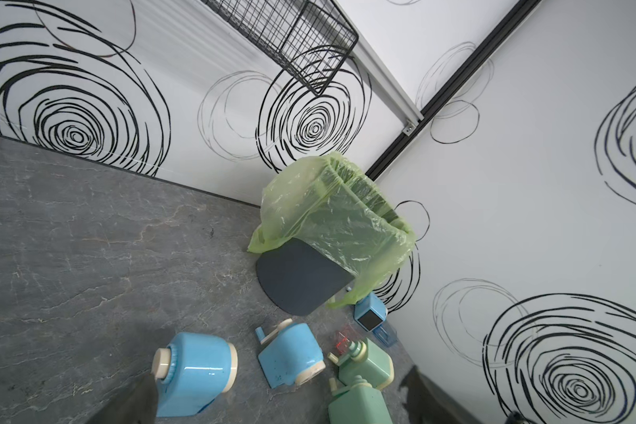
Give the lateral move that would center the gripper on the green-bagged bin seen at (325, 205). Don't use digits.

seven centimetres right

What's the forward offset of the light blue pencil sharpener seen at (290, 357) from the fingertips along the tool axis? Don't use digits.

nineteen centimetres

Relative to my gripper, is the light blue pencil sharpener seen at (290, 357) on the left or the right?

right

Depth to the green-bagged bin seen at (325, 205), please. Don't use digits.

forty centimetres

